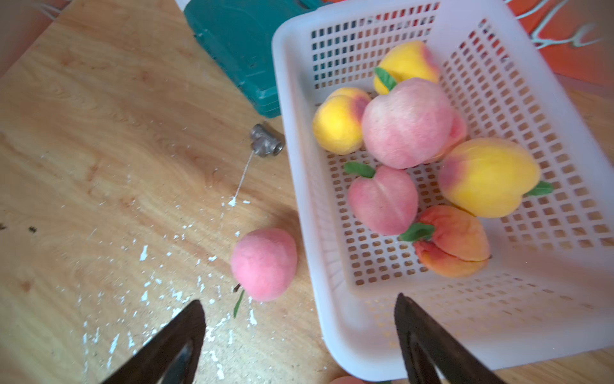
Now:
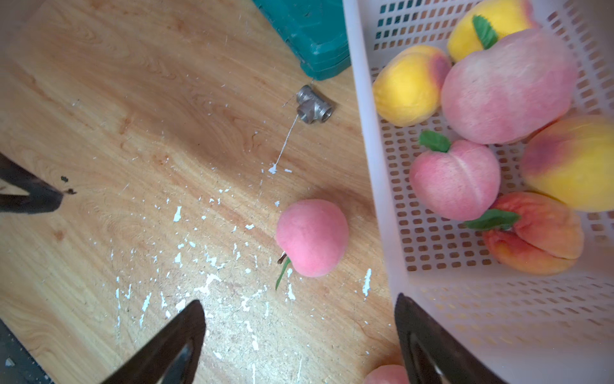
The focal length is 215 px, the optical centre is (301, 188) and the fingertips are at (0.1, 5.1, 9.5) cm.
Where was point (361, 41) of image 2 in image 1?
[287, 92]
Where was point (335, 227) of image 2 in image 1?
[279, 253]
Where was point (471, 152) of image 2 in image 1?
[389, 177]
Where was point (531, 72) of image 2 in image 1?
[412, 114]
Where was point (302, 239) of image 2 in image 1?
[248, 267]
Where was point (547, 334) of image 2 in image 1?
[466, 328]
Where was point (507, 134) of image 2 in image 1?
[412, 161]
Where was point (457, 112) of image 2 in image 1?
[371, 145]
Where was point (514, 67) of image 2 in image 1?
[401, 110]
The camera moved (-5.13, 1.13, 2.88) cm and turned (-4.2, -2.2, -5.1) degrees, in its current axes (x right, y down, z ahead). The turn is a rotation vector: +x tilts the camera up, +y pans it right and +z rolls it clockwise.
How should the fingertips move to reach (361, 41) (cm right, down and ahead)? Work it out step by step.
Same point in image 1: (287, 92)
Lens distortion: small
With the camera's turn undone = (287, 92) rotated by (4.2, 2.2, 5.1) degrees = (305, 72)
Parallax in x = 305 - 361 = -56 px
Pixels from centre = 305 - 301 = 4 px
Depth = (focal length · move right - pixels from centre · move ahead) / parallax = (215 · (-5.13) - 4 · 2.88) / (-56) = (-1102.95 - 11.52) / (-56) = -1114.47 / (-56) = 19.9 cm
Right of the camera ≈ 5.6 cm
Down from the camera ≈ -12.7 cm
Offset = (right, down, depth) - fingertips = (5.6, -12.7, 19.9) - (0.1, 5.1, 9.5) = (5.5, -17.8, 10.4) cm
Between the fingers? no
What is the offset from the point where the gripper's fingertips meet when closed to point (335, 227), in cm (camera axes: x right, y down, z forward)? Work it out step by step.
Same point in image 1: (279, 253)
Lens distortion: small
With the camera's turn undone = (279, 253) rotated by (4.2, 2.2, 5.1) degrees = (283, 234)
Parallax in x = 283 - 335 = -52 px
Pixels from centre = 283 - 301 = -18 px
Depth = (focal length · move right - pixels from centre · move ahead) / parallax = (215 · (-5.13) - (-18) · 2.88) / (-52) = (-1102.95 - (-51.84)) / (-52) = -1051.11 / (-52) = 20.2 cm
Right of the camera ≈ 3.2 cm
Down from the camera ≈ 3.4 cm
Offset = (right, down, depth) - fingertips = (3.2, 3.4, 20.2) - (0.1, 5.1, 9.5) = (3.1, -1.7, 10.7) cm
Between the fingers? no
